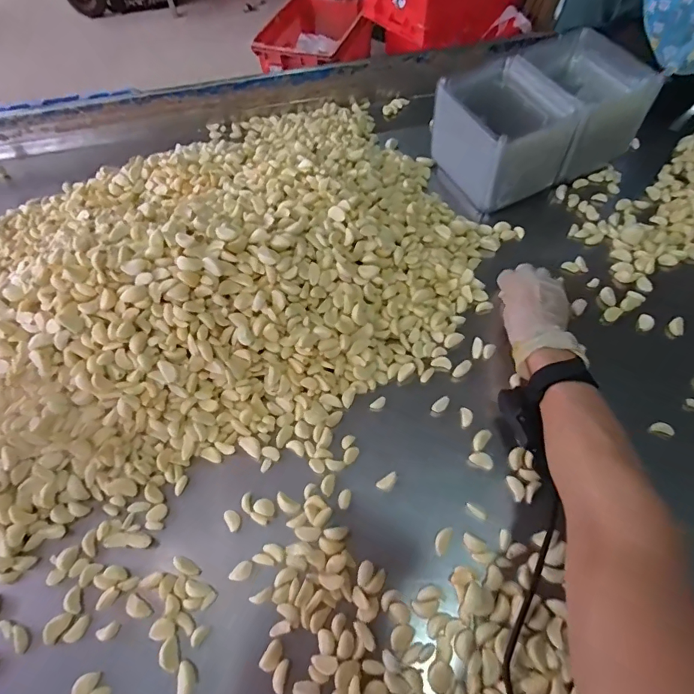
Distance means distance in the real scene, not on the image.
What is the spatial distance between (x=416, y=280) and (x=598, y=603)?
0.416 meters

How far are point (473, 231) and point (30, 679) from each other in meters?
0.727

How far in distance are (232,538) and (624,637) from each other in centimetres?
35.7

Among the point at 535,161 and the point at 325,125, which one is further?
the point at 325,125

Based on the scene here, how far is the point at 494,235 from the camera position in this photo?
656 millimetres

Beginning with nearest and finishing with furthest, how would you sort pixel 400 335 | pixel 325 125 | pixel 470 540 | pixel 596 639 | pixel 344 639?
pixel 596 639 → pixel 344 639 → pixel 470 540 → pixel 400 335 → pixel 325 125

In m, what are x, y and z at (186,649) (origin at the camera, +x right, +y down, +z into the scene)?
(-0.153, 0.288, 0.418)

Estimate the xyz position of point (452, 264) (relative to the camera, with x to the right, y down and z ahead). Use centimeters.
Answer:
(14.7, -11.5, 61.4)

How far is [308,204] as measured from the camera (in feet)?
1.903

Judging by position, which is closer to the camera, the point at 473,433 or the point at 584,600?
the point at 584,600

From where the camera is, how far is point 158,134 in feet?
2.826

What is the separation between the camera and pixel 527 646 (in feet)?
1.287

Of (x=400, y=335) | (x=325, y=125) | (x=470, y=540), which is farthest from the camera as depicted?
(x=325, y=125)

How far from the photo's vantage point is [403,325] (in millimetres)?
573

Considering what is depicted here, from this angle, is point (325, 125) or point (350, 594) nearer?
point (350, 594)

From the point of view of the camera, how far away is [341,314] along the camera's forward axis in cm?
54.8

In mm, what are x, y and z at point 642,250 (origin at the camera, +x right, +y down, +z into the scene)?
(421, -138, 626)

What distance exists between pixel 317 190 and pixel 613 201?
47.4cm

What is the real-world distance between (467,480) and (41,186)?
98.9 centimetres

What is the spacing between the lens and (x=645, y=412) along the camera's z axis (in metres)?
0.521

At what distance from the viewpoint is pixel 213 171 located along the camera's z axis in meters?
0.663

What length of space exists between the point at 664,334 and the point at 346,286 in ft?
1.377

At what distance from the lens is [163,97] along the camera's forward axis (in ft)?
2.619
